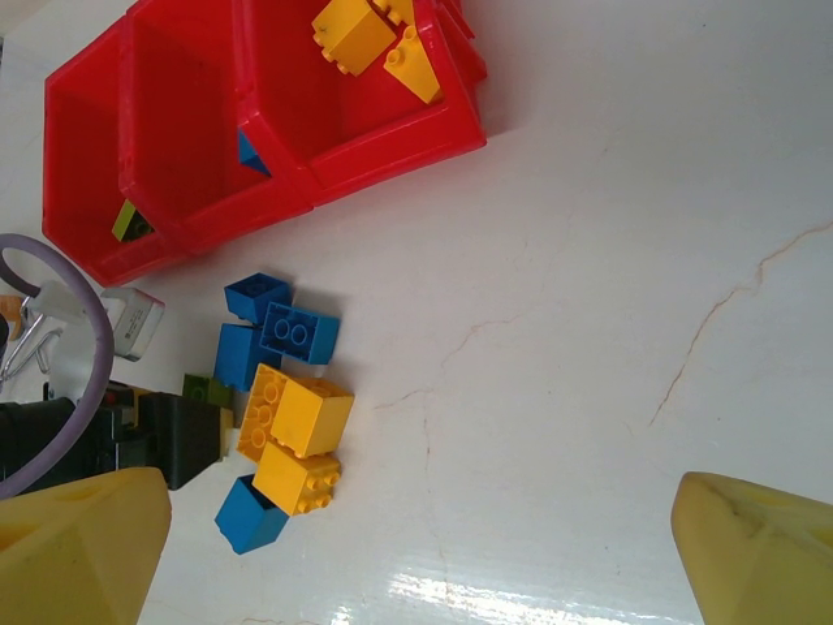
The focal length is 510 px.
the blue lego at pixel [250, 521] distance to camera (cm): 32
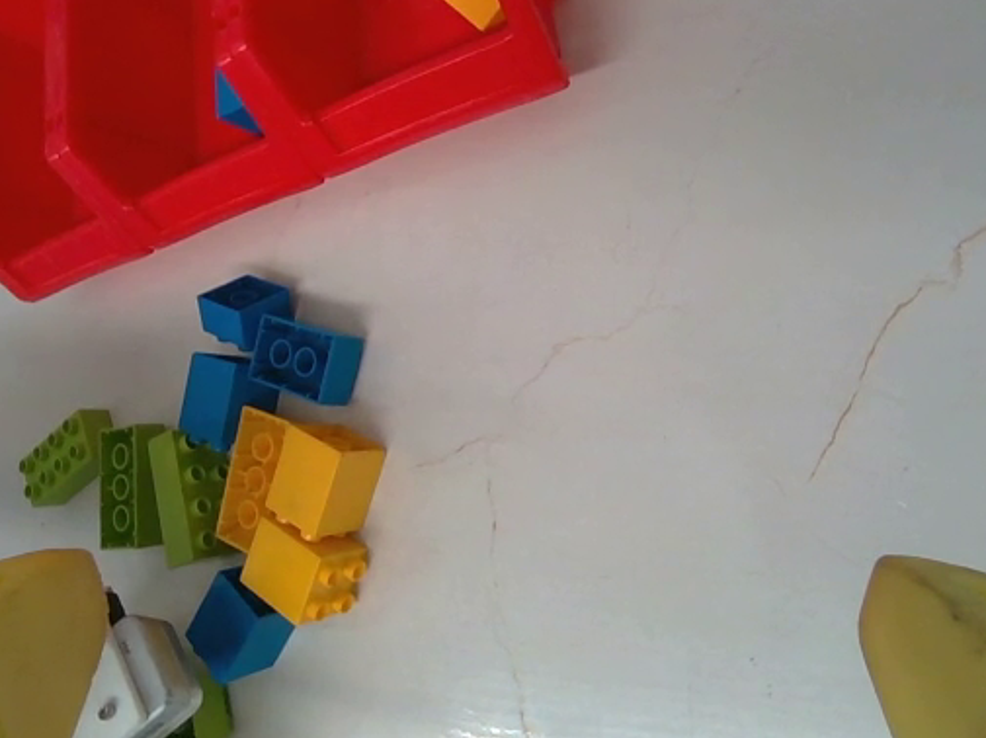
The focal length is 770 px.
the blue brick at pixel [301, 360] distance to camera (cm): 35
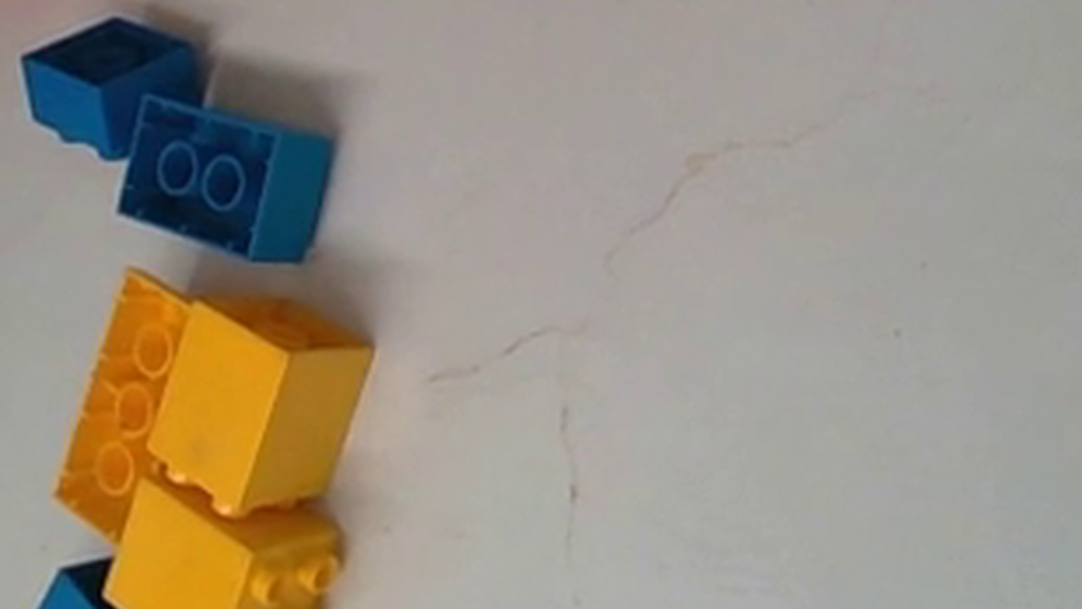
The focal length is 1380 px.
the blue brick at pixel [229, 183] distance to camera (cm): 34
